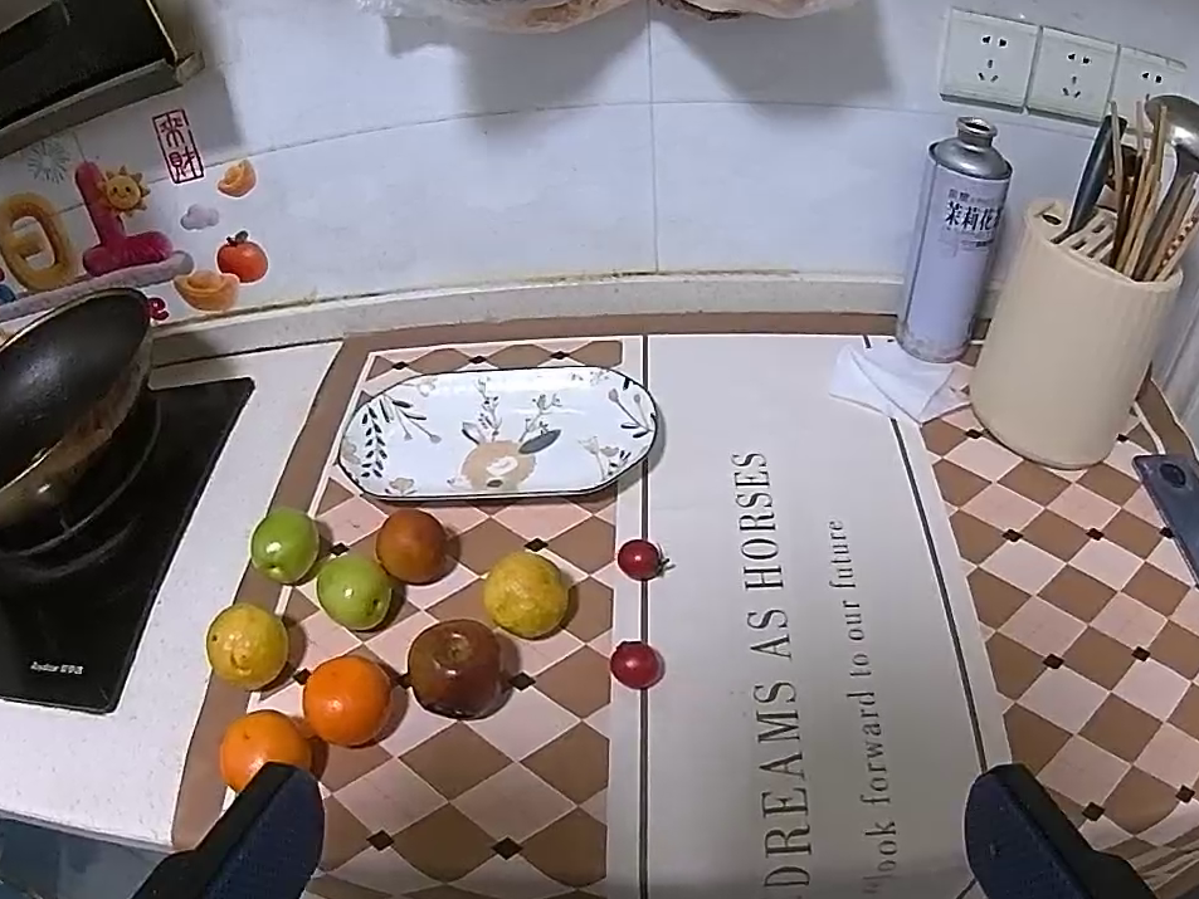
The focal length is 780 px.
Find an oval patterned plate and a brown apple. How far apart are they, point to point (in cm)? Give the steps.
Oval patterned plate: pixel (476, 434), depth ≈ 67.2 cm
Brown apple: pixel (456, 660), depth ≈ 47.6 cm
Offset in the image plane ≈ 17.4 cm
Depth offset = 67.2 − 47.6 = 19.6 cm
Total distance = √(offset in the image plane² + depth offset²) = √(17.4² + 19.6²) = 26.2 cm
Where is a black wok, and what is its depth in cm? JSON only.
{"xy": [29, 416], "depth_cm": 63.9}
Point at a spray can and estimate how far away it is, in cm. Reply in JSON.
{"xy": [965, 172], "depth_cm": 57.4}
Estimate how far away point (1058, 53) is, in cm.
53.2
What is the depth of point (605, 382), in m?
0.687
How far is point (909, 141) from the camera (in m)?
0.633
